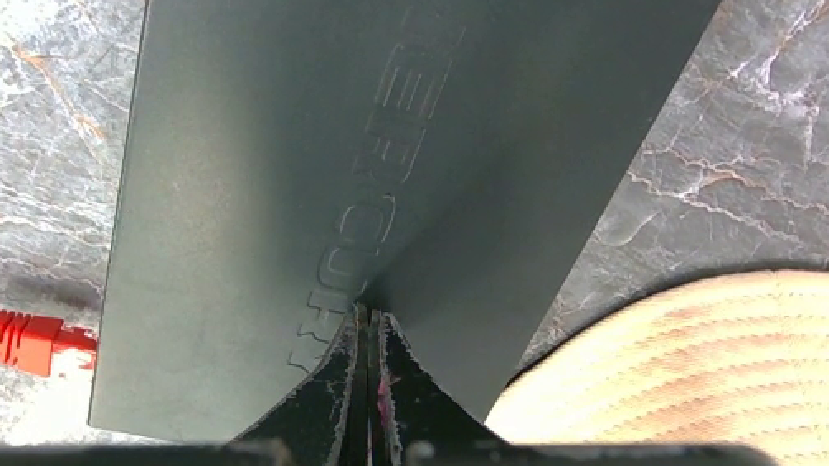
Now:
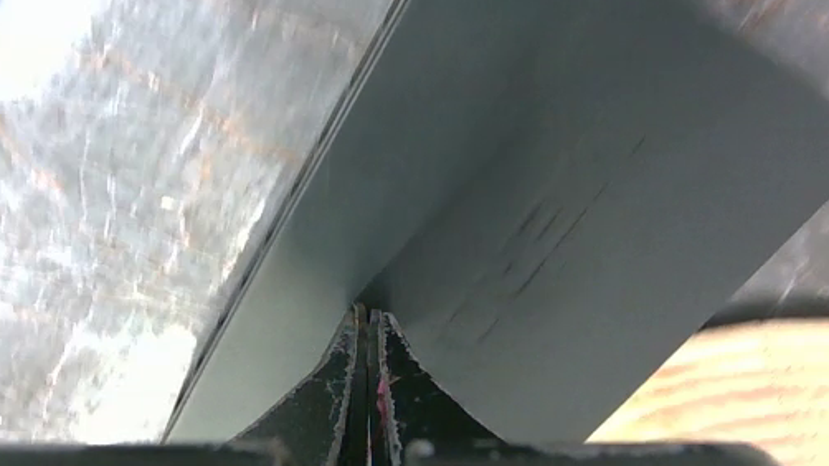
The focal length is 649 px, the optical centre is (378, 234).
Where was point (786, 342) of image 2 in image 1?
[797, 297]
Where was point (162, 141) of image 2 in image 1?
hidden
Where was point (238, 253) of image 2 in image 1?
hidden
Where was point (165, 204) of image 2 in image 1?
hidden
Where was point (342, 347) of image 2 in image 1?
on the gripper
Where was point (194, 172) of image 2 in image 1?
hidden
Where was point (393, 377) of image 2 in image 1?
on the gripper
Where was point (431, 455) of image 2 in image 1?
on the gripper
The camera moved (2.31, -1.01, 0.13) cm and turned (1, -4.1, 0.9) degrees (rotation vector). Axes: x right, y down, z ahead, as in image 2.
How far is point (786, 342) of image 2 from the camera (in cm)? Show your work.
Same point in image 1: (797, 297)
Lens distortion: small
With the camera's turn undone = (797, 297) rotated by (-1, 4.1, -0.9) degrees = (868, 305)
Parallax in x = 868 - 786 = 82 px
Pixels from centre = 868 - 378 = 490 px
Depth = (focal length * move right - pixels from centre * move ahead) / parallax = (649 * 2.31 - 490 * 0.13) / 82 = (1499.19 - 63.7) / 82 = 1435.49 / 82 = 17.5 cm
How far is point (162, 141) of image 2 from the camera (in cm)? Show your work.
Same point in image 1: hidden, so can't triangulate
Depth by eye ~ 15.5 cm
